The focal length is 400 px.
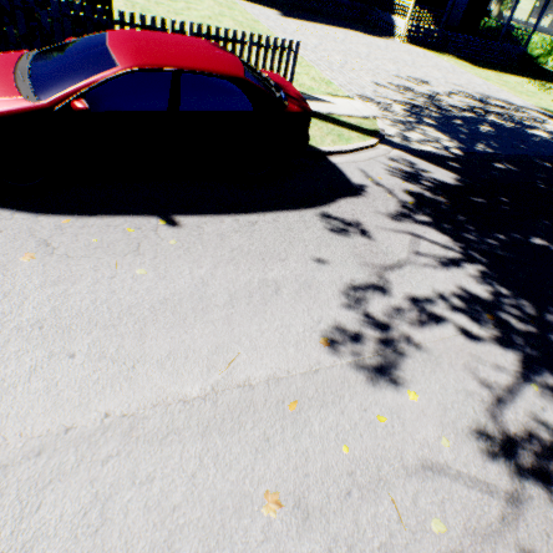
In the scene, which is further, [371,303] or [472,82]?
[472,82]

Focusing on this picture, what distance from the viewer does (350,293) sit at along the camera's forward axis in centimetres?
472

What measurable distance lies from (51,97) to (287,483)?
15.4 feet

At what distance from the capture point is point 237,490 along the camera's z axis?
10.0ft

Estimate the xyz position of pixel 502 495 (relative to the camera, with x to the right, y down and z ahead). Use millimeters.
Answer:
(1845, 1751, 3240)

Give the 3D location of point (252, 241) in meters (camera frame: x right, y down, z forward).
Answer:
(-0.28, -0.48, 5.17)

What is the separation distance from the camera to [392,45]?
19.6m

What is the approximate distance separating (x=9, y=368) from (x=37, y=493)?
41.7 inches

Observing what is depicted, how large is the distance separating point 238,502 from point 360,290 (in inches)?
102

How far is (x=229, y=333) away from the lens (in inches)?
159

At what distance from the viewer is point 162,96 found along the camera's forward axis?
5.05 meters

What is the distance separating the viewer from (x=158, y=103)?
16.6ft

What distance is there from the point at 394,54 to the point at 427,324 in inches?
701

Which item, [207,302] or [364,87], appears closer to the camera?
[207,302]

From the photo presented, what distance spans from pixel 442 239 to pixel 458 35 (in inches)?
892

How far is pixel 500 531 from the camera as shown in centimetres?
305

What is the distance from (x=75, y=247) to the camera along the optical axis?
461 centimetres

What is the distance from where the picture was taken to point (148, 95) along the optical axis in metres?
4.99

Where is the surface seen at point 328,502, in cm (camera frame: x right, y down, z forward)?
(40, 161, 306)

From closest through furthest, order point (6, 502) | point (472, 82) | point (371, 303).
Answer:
point (6, 502) → point (371, 303) → point (472, 82)

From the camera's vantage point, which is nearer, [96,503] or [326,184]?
[96,503]

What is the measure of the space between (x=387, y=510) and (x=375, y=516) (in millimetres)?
112

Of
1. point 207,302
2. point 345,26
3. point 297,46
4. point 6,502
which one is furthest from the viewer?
point 345,26
